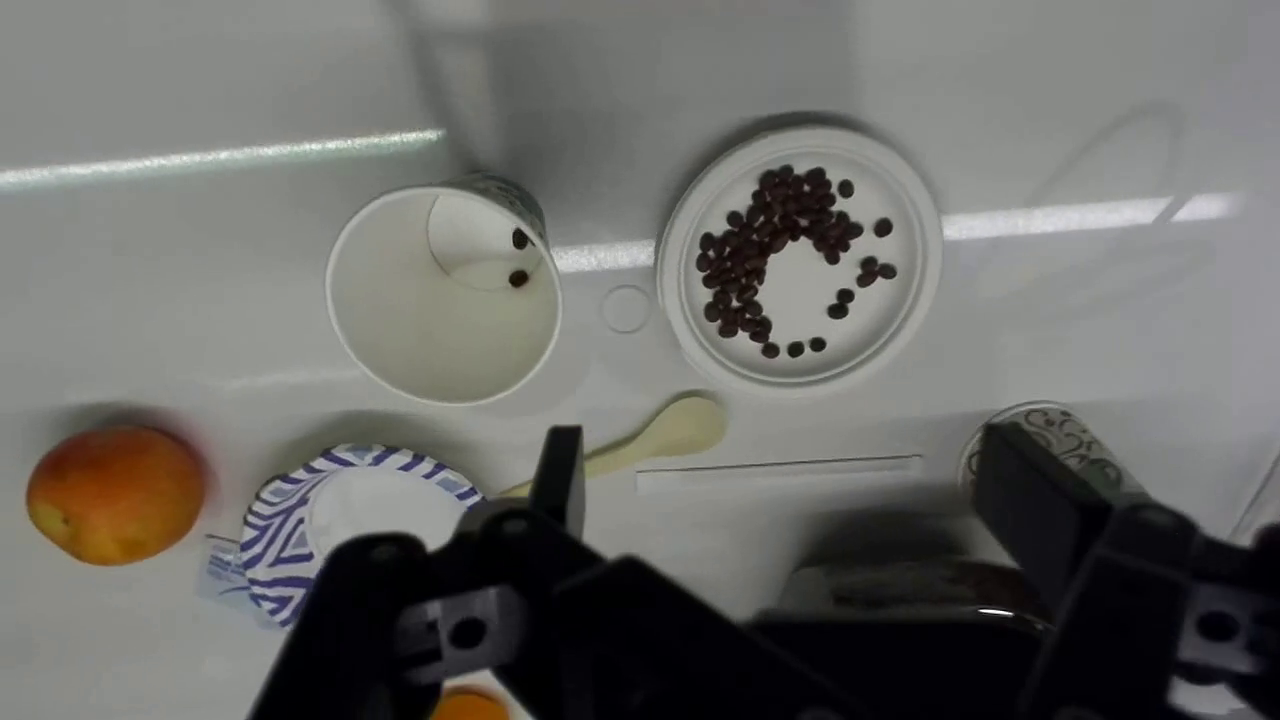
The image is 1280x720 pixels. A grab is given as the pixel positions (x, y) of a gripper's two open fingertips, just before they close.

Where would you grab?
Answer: [[671, 366], [723, 325]]

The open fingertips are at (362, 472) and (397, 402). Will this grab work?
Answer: Yes

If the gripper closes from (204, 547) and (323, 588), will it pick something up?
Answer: No

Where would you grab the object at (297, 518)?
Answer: [[270, 433], [345, 507]]

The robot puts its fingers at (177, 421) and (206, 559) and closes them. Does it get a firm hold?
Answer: No

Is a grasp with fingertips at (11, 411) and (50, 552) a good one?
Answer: No

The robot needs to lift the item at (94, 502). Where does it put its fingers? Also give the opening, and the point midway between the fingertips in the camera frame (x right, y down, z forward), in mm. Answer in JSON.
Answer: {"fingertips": [[34, 450], [197, 534]], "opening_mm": 89, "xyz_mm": [-284, 69, 395]}

